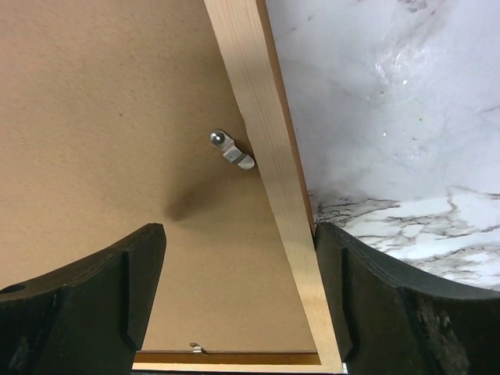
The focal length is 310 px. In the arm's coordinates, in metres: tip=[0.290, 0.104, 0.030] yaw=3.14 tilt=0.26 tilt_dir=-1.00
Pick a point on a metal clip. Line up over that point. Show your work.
Metal clip: pixel (219, 138)
Where the gripper would land: (242, 216)
Error right in the image ≈ -0.008 m
Error up in the image ≈ 0.045 m
Image right, in the arm's axes = (cos(yaw), sin(yaw)) = (cos(3.14), sin(3.14)) = (-1.000, 0.002)
Image up, in the arm's axes = (-sin(yaw), cos(yaw)) = (-0.002, -1.000)
Move = error right × image right + error up × image up = -0.008 × (-1.000, 0.002) + 0.045 × (-0.002, -1.000) = (0.008, -0.045) m
New position = tip + move = (0.290, 0.104) + (0.008, -0.045) = (0.298, 0.059) m
Length of the move = √(0.008² + (-0.045)²) = 0.046 m
Lined up before the move (within 0.02 m)? 0.046 ≥ 0.02, so no
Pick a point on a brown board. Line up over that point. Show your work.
Brown board: pixel (115, 87)
Where the gripper would land: (242, 216)
Error right in the image ≈ -0.049 m
Error up in the image ≈ 0.065 m
Image right, in the arm's axes = (cos(yaw), sin(yaw)) = (cos(3.14), sin(3.14)) = (-1.000, 0.002)
Image up, in the arm's axes = (-sin(yaw), cos(yaw)) = (-0.002, -1.000)
Move = error right × image right + error up × image up = -0.049 × (-1.000, 0.002) + 0.065 × (-0.002, -1.000) = (0.049, -0.065) m
New position = tip + move = (0.290, 0.104) + (0.049, -0.065) = (0.339, 0.039) m
Length of the move = √(0.049² + (-0.065)²) = 0.081 m
Lined up before the move (within 0.02 m)? 0.081 ≥ 0.02, so no
